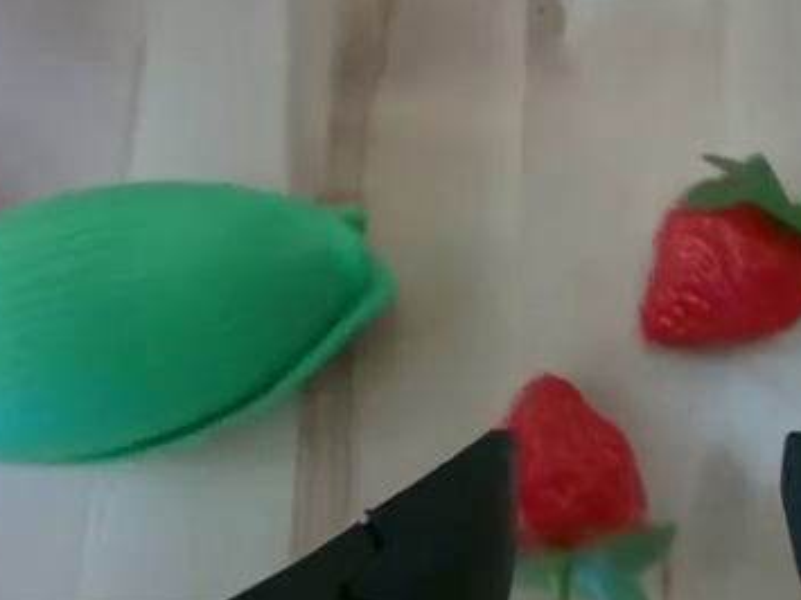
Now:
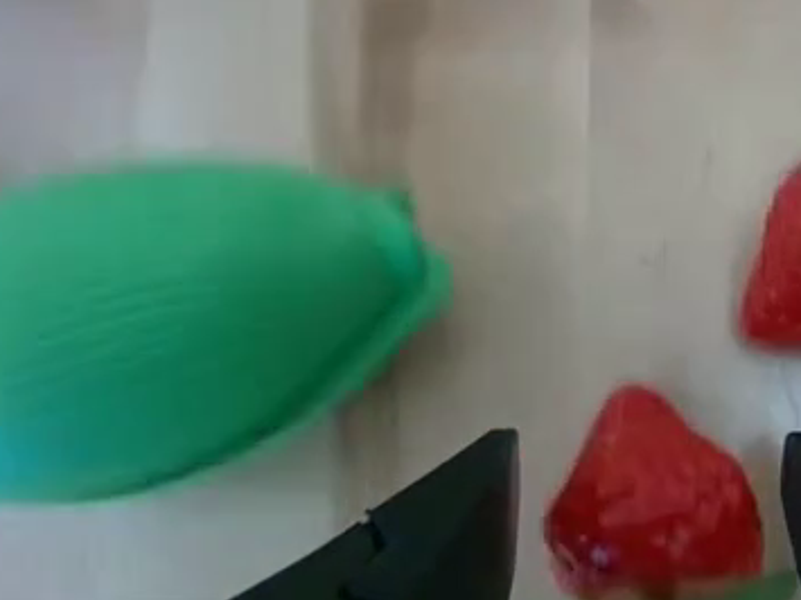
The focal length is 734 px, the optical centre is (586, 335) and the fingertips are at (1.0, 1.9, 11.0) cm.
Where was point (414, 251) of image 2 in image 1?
[363, 262]
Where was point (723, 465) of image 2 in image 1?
[610, 437]
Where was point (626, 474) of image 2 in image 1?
[531, 444]
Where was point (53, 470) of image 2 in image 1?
[55, 434]
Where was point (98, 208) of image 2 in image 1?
[104, 225]
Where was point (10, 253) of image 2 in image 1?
[29, 259]
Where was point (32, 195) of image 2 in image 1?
[41, 209]
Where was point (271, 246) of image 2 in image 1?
[247, 257]
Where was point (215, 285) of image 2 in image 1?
[200, 287]
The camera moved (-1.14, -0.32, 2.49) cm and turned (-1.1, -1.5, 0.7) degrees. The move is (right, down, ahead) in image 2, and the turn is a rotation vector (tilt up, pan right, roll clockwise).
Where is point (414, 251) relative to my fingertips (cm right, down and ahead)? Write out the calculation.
In image 1: (363, 262)
Lens distortion: small
With the camera's turn undone = (363, 262) rotated by (1.1, 1.5, -0.7) degrees = (382, 251)
Shift in x = 382 - 414 = -32 px
Pixels from centre = 382 - 586 = -204 px
Depth = (focal length · move right - pixels from centre · move ahead) / shift = (734 · (-1.14) - (-204) · 2.49) / (-32) = (-836.76 - (-507.96)) / (-32) = -328.8 / (-32) = 10.3 cm
Right of the camera = (x - centre x) · depth / focal length = (414 - 586) · 10.3 / 734 = -2.4 cm
Down from the camera = (y - centre y) · depth / focal length = (251 - 335) · 10.3 / 734 = -1.2 cm
From the fingertips = (right, down, depth) - fingertips = (-2.4, -1.2, 10.3) - (1.0, 1.9, 11.0) = (-3.4, -3.1, -0.7) cm
If I closed now, would that point be between the fingertips? no
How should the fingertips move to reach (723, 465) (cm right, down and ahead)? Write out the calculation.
In image 1: (610, 437)
Lens distortion: small
With the camera's turn undone = (610, 437) rotated by (1.1, 1.5, -0.7) degrees = (630, 422)
Shift in x = 630 - 723 = -93 px
Pixels from centre = 630 - 586 = 44 px
Depth = (focal length · move right - pixels from centre · move ahead) / shift = (734 · (-1.14) - 44 · 2.49) / (-93) = (-836.76 - 109.56) / (-93) = -946.32 / (-93) = 10.2 cm
Right of the camera = (x - centre x) · depth / focal length = (723 - 586) · 10.2 / 734 = 1.9 cm
Down from the camera = (y - centre y) · depth / focal length = (465 - 335) · 10.2 / 734 = 1.8 cm
From the fingertips = (right, down, depth) - fingertips = (1.9, 1.8, 10.2) - (1.0, 1.9, 11.0) = (0.9, -0.1, -0.8) cm
If I closed now, would that point be between the fingertips? yes
